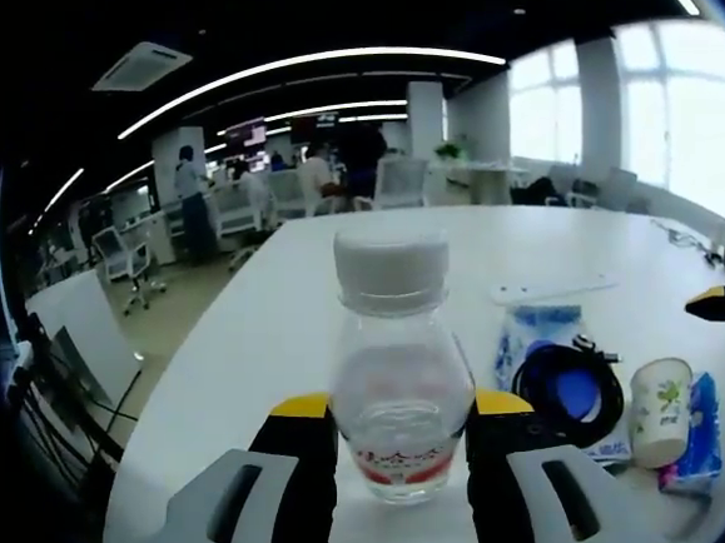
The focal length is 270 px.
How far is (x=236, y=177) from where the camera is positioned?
8.524ft

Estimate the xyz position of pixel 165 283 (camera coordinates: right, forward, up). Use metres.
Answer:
(-2.539, 2.728, -0.123)

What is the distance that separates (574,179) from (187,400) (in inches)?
118.00

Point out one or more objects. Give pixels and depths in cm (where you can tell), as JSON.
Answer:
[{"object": "white table", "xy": [284, 309], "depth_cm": 37.5}, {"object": "clear water bottle", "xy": [398, 378]}, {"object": "thin white strip", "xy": [554, 290], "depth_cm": 33.1}]

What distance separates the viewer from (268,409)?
8.43 inches

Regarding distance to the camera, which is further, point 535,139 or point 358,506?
point 535,139

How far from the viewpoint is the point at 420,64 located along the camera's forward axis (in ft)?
12.825

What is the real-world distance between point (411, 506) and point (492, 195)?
11.685 feet

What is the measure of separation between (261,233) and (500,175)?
2.816m

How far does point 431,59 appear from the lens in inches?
144.46

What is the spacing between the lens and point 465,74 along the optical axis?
4.004 m

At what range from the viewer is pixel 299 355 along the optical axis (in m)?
0.282

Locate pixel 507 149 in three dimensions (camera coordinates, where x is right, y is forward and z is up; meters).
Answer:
(2.403, 3.699, 2.120)

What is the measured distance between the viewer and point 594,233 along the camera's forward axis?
0.553m

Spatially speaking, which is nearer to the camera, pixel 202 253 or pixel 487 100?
pixel 202 253

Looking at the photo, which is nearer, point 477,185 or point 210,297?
point 210,297

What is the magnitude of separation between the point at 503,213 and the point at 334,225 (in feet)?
1.750

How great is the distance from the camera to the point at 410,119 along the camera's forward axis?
4.943 m
